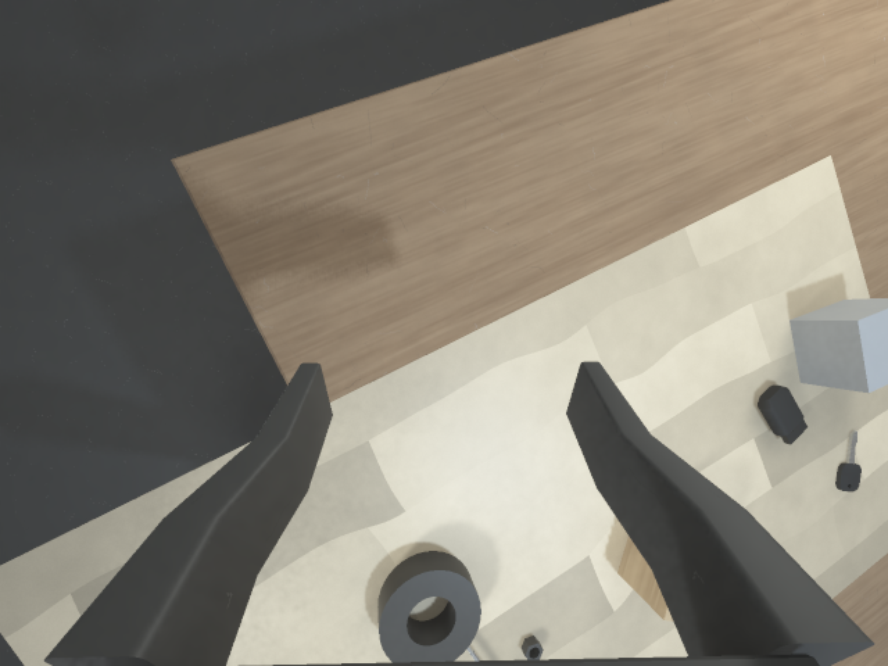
**If I wanted my jaws lined up with the key at (849,468), how far would I slide sideways?**
Right 14.7 inches.

**I need to know whether the block at (844,344) is less than 24 inches from the hand's fingertips.**
Yep.

**So how far away from us is the roll of tape at (433,632) in this picture?**
9.2 inches.

**Which is closer to the hand's fingertips, the plug at (781,414) or the surface at (537,126)?**
The surface at (537,126).

